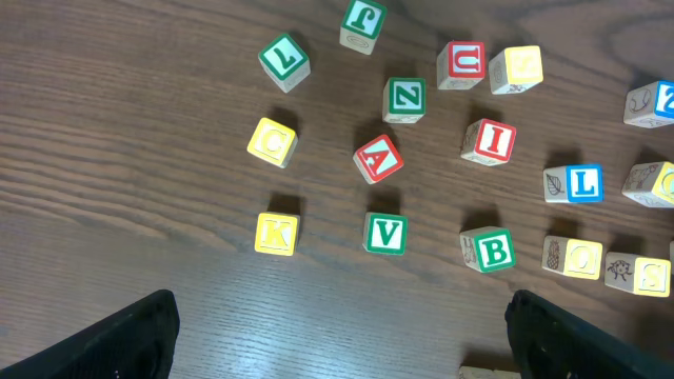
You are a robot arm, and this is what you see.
Q: Please identify which of the wooden block at (284, 59) and the wooden cube at (649, 105) is closest to the gripper fingertips.
A: The wooden block.
